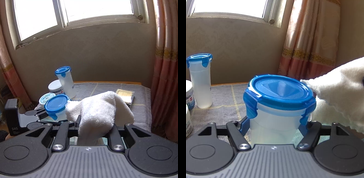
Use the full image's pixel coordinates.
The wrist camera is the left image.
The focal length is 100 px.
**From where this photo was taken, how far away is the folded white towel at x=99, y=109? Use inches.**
3.5in

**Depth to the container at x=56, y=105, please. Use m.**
0.262m

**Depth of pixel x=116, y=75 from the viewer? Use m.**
0.818m

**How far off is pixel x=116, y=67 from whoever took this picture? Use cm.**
77.8cm

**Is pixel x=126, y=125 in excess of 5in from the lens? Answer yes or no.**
no

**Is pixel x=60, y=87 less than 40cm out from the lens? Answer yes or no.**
no

